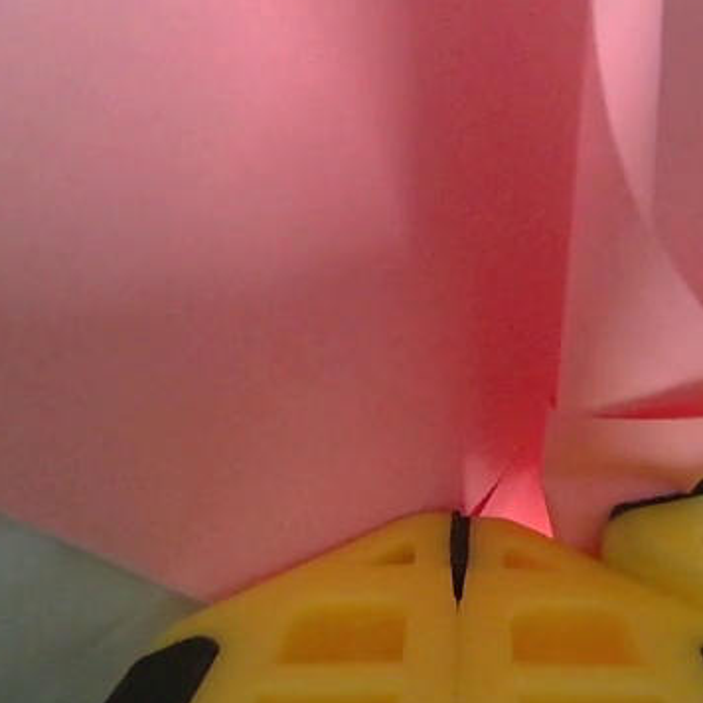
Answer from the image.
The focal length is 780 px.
### Work out how far left or right the paper near (x=230, y=151) is from the claw. (in cm) Number only. Positive means left.
1.8

### Where along the depth axis is the paper near (x=230, y=151), counting from the camera? (in cm) Number only.
6.2

